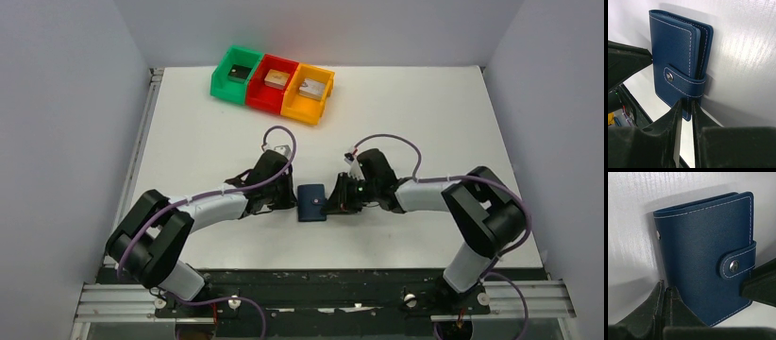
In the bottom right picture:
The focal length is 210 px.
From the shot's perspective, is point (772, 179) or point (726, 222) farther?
point (772, 179)

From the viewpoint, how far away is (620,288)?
144 millimetres

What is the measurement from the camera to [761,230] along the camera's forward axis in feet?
0.649

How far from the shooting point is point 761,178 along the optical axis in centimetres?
18.2

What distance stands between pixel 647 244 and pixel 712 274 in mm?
53

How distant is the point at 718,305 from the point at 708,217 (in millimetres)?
74

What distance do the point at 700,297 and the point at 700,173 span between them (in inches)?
3.62

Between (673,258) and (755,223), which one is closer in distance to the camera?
(673,258)

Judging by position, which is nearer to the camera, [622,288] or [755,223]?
[622,288]

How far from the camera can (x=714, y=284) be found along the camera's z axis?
16.3cm

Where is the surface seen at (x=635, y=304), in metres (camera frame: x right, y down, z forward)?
(-0.043, 0.037, 0.153)

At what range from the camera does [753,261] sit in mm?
179

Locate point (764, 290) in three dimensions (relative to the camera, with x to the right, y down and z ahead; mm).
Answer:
(61, 29, 176)

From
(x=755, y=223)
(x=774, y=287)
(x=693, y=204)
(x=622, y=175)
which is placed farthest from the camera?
(x=755, y=223)

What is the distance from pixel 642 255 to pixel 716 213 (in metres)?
0.060

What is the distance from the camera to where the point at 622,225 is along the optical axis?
0.134 m

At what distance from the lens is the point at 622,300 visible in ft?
0.482

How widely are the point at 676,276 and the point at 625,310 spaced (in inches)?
1.84

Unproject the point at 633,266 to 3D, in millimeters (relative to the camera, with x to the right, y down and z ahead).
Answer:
(-42, 7, 145)

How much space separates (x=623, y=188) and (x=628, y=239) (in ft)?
0.108

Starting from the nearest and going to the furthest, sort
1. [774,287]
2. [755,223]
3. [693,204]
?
[693,204] < [774,287] < [755,223]

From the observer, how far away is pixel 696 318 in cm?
8.6

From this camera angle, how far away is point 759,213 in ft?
0.627
